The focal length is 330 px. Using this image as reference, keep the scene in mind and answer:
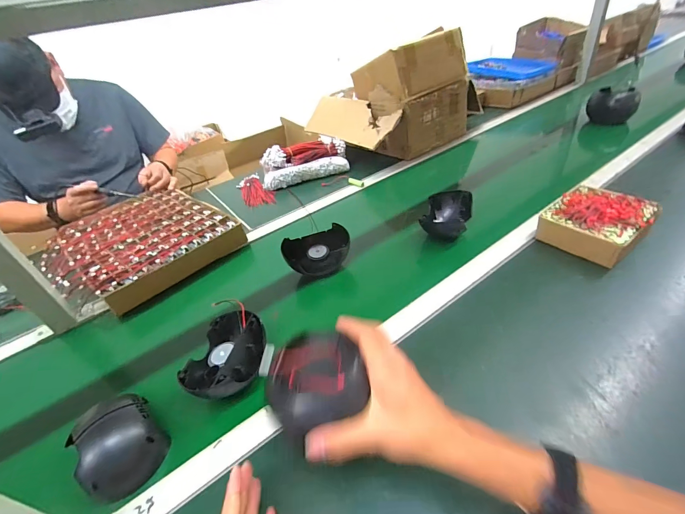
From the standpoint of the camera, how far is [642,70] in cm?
173.6

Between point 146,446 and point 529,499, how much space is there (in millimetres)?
430

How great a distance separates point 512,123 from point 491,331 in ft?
3.777

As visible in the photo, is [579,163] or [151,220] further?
[579,163]

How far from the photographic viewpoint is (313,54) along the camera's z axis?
240.1cm

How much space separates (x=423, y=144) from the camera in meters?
1.042

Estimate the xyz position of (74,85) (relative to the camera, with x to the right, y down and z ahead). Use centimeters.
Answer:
(-79.5, -50.8, 97.1)

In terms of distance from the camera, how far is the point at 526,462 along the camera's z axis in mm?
270

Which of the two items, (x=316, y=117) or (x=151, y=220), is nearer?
(x=151, y=220)

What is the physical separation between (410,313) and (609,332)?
0.282 m

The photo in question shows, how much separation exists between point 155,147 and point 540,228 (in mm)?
1256

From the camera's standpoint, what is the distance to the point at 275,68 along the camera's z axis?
229.3cm

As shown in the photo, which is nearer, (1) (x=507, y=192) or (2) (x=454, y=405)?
(2) (x=454, y=405)

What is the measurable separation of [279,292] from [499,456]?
47.5 centimetres

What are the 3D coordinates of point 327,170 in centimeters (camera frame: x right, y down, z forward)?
(-4.6, -26.4, 100.2)

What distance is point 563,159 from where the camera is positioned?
1.591m

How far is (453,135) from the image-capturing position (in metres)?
1.112

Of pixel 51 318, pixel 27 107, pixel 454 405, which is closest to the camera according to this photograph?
pixel 454 405

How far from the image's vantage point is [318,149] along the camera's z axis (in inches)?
40.79

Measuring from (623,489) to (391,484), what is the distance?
0.666 feet

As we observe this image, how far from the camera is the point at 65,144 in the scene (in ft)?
3.240

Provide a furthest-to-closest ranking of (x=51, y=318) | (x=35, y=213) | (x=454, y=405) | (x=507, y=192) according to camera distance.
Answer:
(x=507, y=192) → (x=35, y=213) → (x=51, y=318) → (x=454, y=405)

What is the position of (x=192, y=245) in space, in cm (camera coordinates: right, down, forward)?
(-32.8, -2.6, 71.7)
